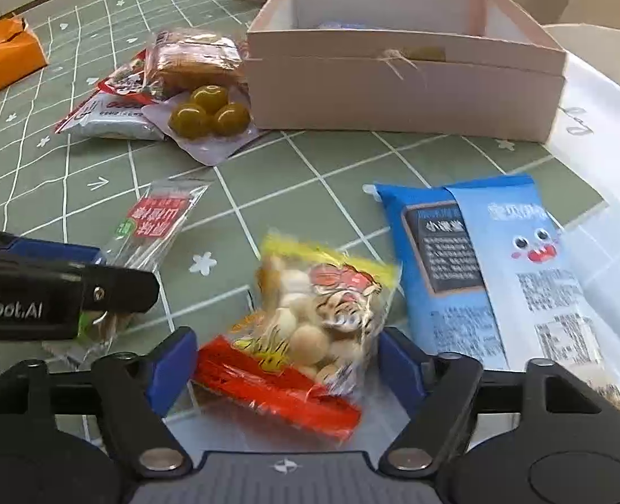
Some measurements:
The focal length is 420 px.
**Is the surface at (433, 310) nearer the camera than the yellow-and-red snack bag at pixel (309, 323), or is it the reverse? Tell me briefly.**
Going with the yellow-and-red snack bag at pixel (309, 323).

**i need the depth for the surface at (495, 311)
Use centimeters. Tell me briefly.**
Approximately 15.5 cm.

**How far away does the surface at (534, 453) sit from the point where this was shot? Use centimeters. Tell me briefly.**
Close to 5.6 cm.

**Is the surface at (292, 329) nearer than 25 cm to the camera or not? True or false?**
true

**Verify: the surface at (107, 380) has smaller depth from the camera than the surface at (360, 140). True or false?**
true

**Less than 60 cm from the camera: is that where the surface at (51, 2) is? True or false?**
false

